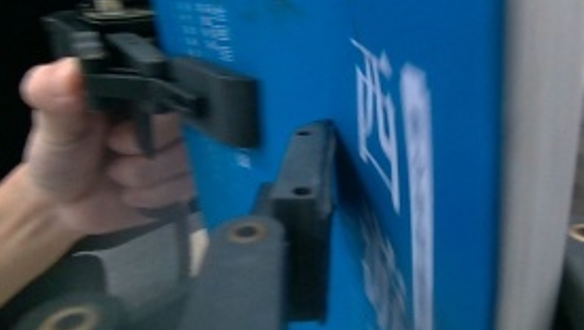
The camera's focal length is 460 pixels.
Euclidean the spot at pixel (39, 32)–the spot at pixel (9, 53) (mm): 85
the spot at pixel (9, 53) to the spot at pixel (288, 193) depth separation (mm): 1111
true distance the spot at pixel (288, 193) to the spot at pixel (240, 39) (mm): 80
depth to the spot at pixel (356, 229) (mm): 116
